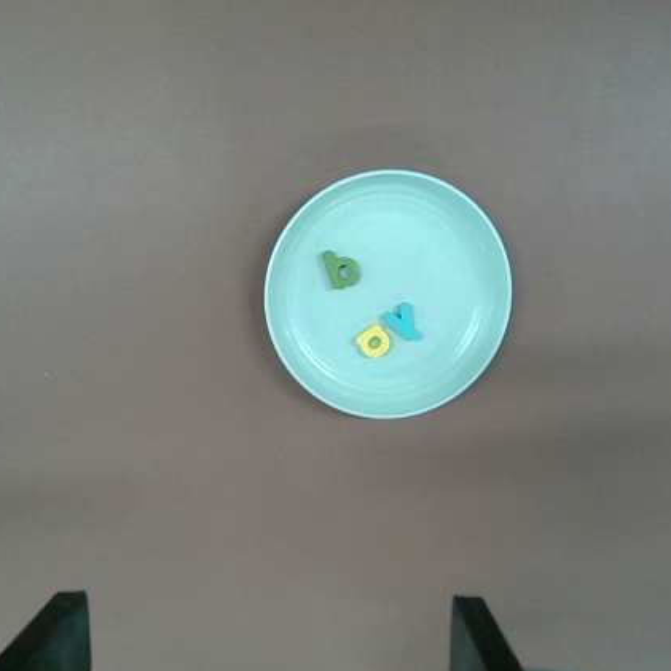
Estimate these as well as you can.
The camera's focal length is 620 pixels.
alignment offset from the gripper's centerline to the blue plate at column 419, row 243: Right: 9.9 centimeters, up: 13.5 centimeters
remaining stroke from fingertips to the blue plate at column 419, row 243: 35.5 centimeters
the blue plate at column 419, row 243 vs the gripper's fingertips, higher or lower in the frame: Higher
